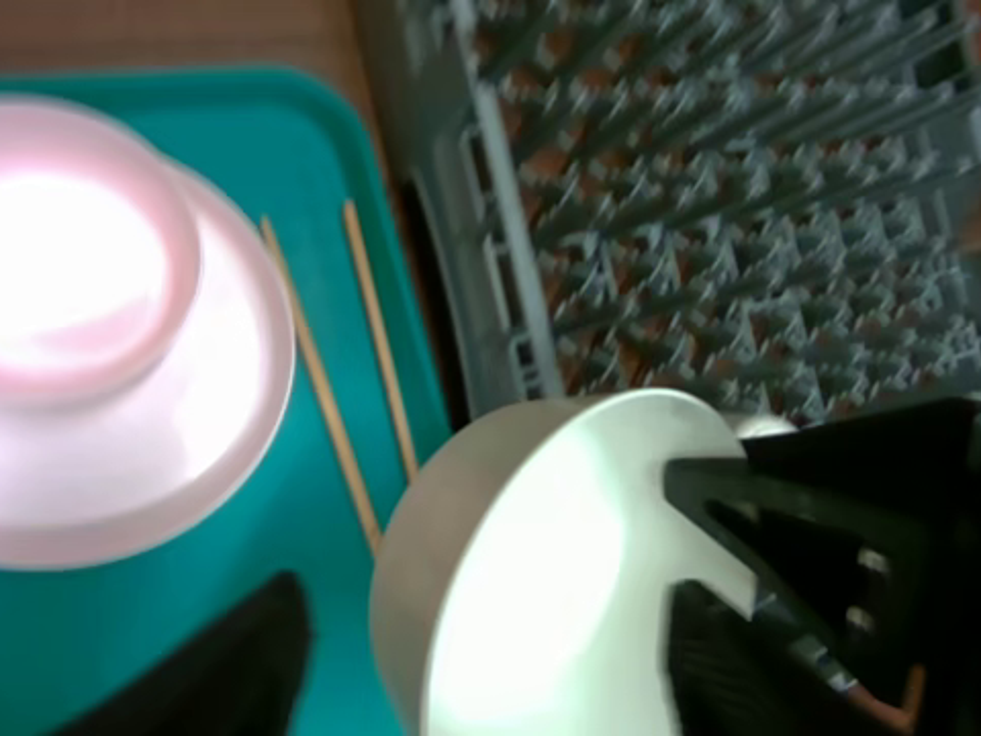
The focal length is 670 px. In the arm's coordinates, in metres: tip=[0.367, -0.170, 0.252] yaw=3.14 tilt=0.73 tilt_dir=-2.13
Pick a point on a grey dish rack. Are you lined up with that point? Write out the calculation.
Grey dish rack: pixel (689, 166)
Where the gripper would land, going straight down: (261, 507)
Error right in the picture ≈ 0.264 m
Error up in the picture ≈ 0.223 m
Picture right, in the arm's axes = (cos(yaw), sin(yaw)) = (cos(3.14), sin(3.14)) = (-1.000, 0.002)
Picture up, in the arm's axes = (-sin(yaw), cos(yaw)) = (-0.002, -1.000)
Move = error right × picture right + error up × picture up = 0.264 × (-1.000, 0.002) + 0.223 × (-0.002, -1.000) = (-0.264, -0.222) m
Goal = tip + move = (0.367, -0.170) + (-0.264, -0.222) = (0.103, -0.392) m
Distance to move = √((-0.264)² + (-0.222)²) = 0.345 m
Lined up (within 0.02 m)? 0.345 ≥ 0.02, so no
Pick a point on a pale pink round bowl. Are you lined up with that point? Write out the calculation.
Pale pink round bowl: pixel (5, 135)
Where the gripper would land, going straight down: (261, 507)
Error right in the picture ≈ -0.115 m
Error up in the picture ≈ 0.158 m
Picture right, in the arm's axes = (cos(yaw), sin(yaw)) = (cos(3.14), sin(3.14)) = (-1.000, 0.002)
Picture up, in the arm's axes = (-sin(yaw), cos(yaw)) = (-0.002, -1.000)
Move = error right × picture right + error up × picture up = -0.115 × (-1.000, 0.002) + 0.158 × (-0.002, -1.000) = (0.115, -0.158) m
Goal = tip + move = (0.367, -0.170) + (0.115, -0.158) = (0.482, -0.328) m
Distance to move = √(0.115² + (-0.158)²) = 0.195 m
Lined up (within 0.02 m)? 0.195 ≥ 0.02, so no
